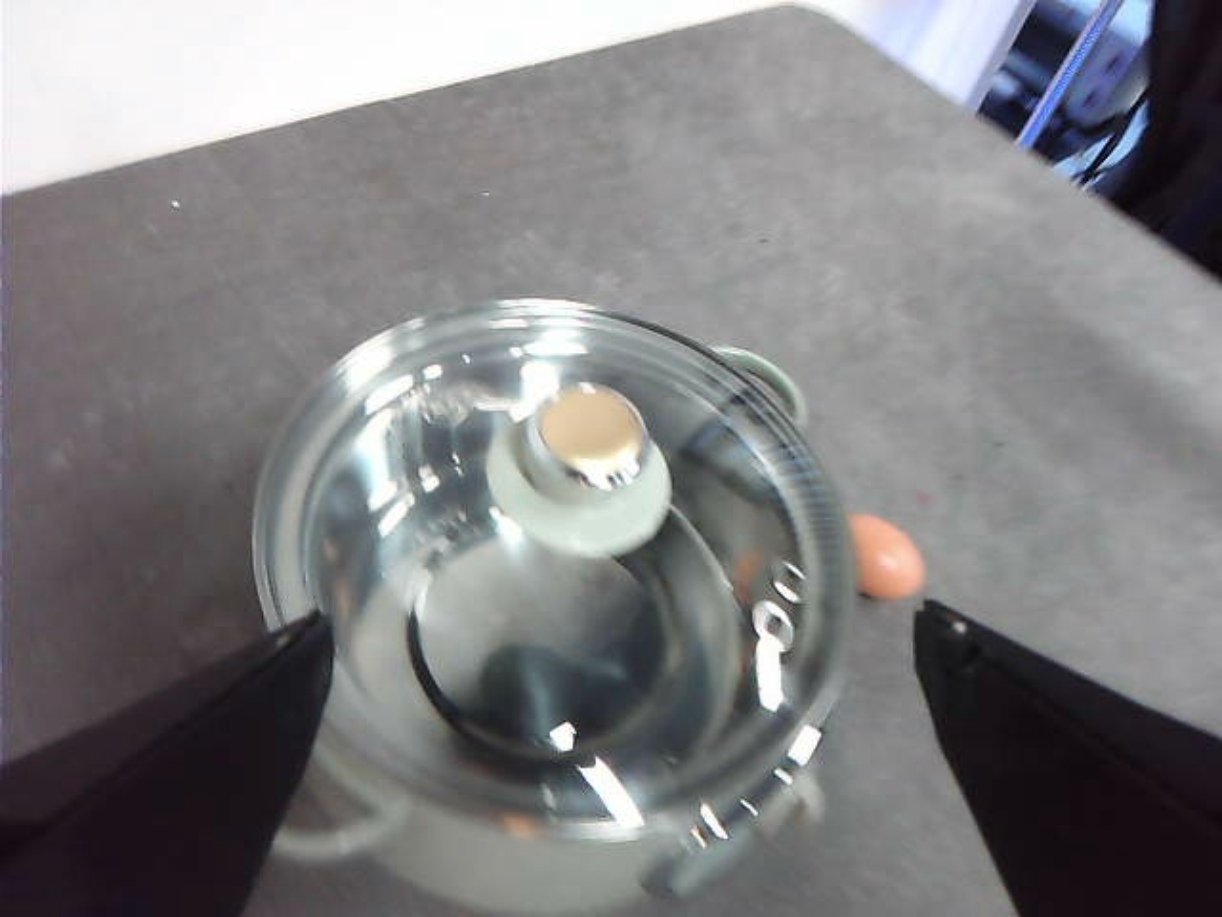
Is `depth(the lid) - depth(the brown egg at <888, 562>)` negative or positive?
negative
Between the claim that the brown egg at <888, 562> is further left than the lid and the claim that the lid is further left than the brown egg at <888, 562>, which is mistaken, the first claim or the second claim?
the first claim
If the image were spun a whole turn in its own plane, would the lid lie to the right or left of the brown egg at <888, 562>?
left
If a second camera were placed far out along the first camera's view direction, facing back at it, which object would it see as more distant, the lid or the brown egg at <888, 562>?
the lid
